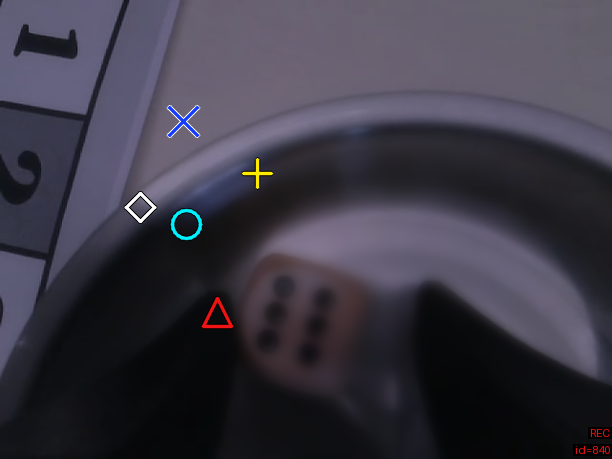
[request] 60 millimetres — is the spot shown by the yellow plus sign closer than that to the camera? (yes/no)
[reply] no
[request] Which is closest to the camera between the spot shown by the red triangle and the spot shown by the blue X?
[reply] spot shown by the red triangle
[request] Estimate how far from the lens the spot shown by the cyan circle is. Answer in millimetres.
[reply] 117
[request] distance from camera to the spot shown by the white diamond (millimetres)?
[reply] 111
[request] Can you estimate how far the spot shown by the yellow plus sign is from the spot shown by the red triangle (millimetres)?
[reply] 35
